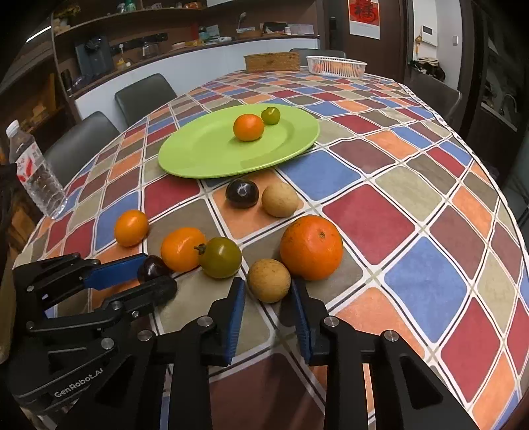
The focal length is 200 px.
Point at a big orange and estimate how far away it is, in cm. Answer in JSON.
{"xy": [311, 246], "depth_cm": 11.3}
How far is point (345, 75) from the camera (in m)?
0.60
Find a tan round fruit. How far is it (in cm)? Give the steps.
Location: (268, 279)
Edges: (252, 264), (284, 296)
Size in pixels = sqrt((284 - 252)^2 + (296 - 264)^2) = 45 px
Physical size ≈ 2.7 cm
Depth = focal length * physical size / size in pixels = 200 * 2.7 / 45 = 12.0 cm
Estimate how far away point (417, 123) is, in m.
0.30
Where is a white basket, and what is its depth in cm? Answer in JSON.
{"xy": [336, 65], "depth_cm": 58.0}
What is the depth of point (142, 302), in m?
0.10
